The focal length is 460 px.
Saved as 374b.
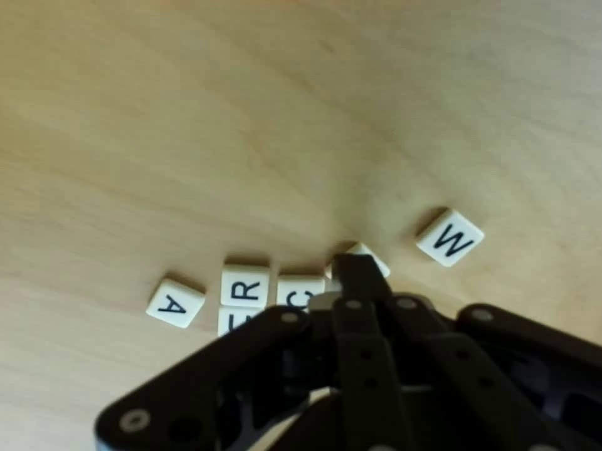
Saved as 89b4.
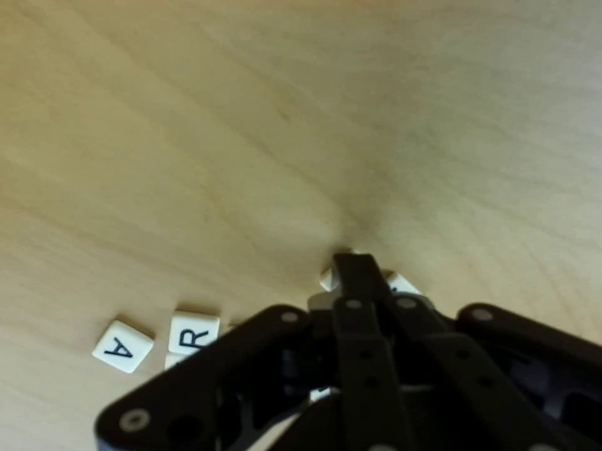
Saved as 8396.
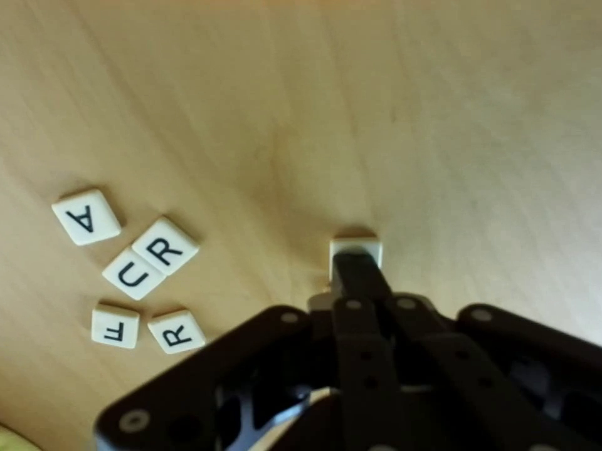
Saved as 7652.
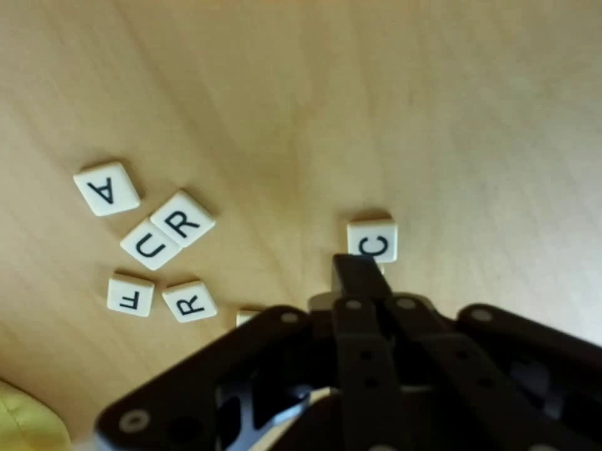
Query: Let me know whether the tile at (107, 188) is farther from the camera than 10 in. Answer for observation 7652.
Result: No.
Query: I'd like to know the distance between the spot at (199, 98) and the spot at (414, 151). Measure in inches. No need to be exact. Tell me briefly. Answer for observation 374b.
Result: About 3 in apart.
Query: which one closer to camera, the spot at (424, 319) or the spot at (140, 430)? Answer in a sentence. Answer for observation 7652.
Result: I'd say the spot at (140, 430).
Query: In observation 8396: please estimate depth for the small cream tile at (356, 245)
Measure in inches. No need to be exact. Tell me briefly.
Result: Roughly 7 in.
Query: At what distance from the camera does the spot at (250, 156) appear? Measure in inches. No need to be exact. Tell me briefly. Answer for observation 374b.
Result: 6 in, roughly.
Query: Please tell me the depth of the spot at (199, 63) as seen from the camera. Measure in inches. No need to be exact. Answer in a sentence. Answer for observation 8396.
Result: The depth is 5 in.
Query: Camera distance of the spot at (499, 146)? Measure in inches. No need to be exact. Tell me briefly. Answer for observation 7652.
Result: Maybe 6 in.
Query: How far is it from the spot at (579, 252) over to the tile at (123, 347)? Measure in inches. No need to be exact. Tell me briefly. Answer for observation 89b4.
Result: Estimated: 7 in.
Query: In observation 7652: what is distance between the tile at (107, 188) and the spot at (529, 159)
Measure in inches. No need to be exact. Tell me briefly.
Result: 6 in
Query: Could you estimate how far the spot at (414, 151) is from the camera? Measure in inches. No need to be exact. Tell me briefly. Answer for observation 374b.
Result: Approximately 6 in.
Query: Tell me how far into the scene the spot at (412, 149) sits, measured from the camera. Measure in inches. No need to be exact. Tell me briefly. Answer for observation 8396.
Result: 6 in from the camera.
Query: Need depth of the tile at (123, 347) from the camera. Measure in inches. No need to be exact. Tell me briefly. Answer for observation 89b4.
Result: Approximately 7 in.
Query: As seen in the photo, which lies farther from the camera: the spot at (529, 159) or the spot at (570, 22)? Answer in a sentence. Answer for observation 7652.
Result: The spot at (529, 159) is deeper.
